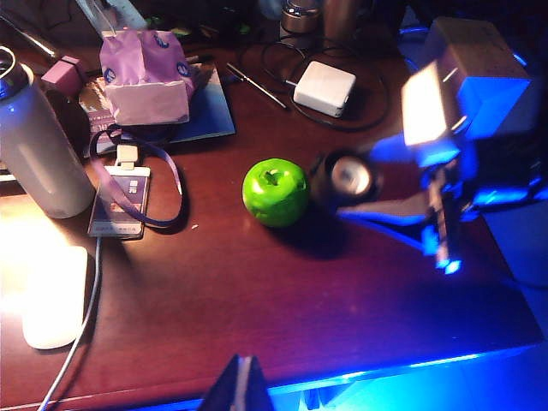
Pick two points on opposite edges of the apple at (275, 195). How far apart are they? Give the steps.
Actual size ≈ 8.2 cm
Opposite edges: (275, 158), (275, 227)
Size in the image = 227 - 158 = 69 px
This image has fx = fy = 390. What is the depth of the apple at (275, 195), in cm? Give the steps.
Distance = focal length × actual size / size in the image = 390 × 8.2 / 69 = 46.3 cm
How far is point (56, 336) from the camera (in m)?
0.392
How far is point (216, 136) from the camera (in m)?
0.566
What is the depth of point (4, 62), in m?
0.335
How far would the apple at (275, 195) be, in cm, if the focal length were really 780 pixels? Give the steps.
Distance = focal length × actual size / size in the image = 780 × 8.2 / 69 = 92.7 cm
